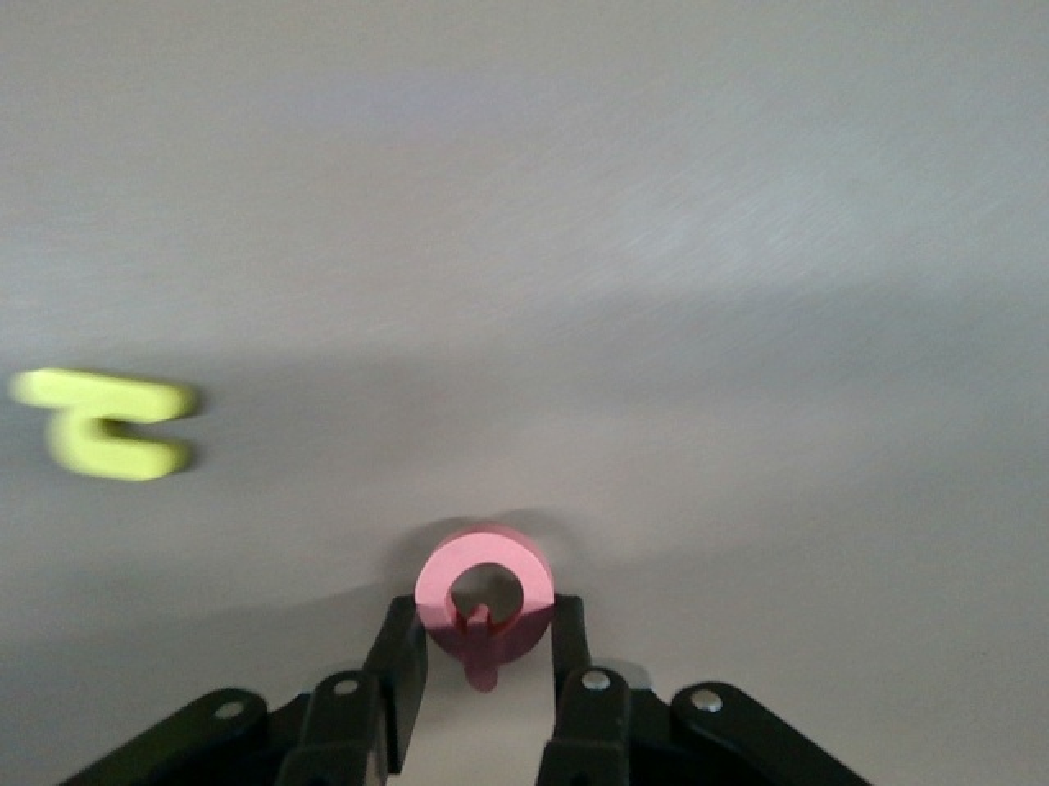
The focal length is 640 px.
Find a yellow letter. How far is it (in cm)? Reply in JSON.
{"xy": [89, 441], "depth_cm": 15.0}
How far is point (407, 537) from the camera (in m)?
0.170
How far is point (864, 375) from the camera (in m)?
0.179
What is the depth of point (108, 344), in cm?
15.8
